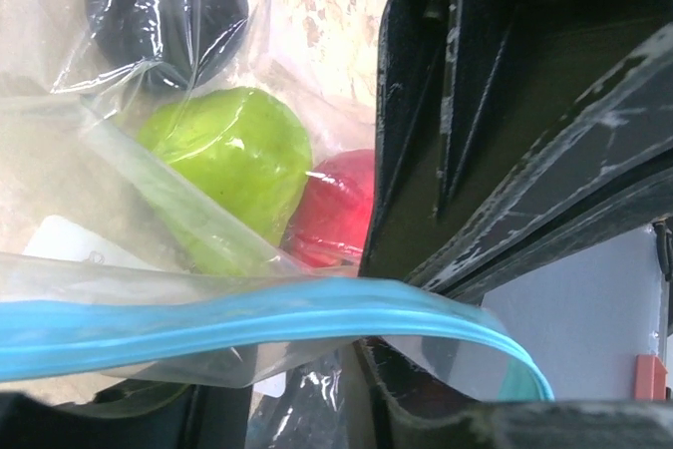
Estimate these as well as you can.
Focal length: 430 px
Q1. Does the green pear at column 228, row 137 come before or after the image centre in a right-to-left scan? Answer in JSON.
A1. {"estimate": "after"}

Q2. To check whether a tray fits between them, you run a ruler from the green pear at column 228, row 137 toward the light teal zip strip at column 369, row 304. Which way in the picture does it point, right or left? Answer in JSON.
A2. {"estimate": "right"}

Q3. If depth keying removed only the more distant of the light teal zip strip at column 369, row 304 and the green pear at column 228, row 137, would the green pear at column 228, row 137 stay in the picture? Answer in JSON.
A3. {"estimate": "no"}

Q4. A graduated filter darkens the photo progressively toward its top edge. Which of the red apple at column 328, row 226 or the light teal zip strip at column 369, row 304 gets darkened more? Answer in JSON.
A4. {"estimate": "the red apple"}

